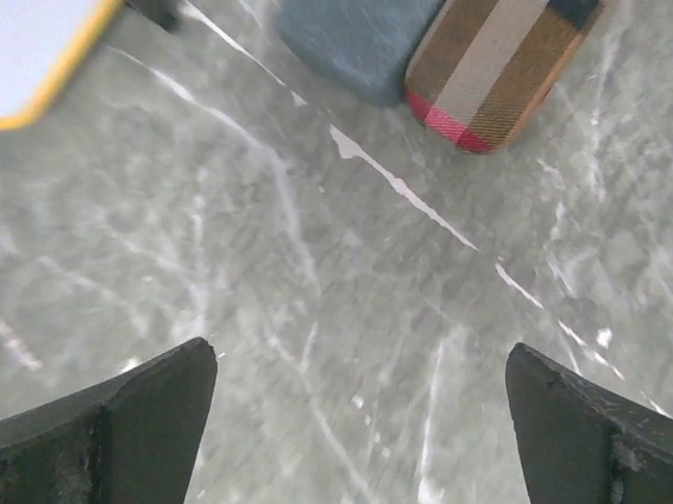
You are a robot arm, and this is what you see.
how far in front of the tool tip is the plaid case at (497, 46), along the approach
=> About 5.6 in.
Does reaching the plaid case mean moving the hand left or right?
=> Right.
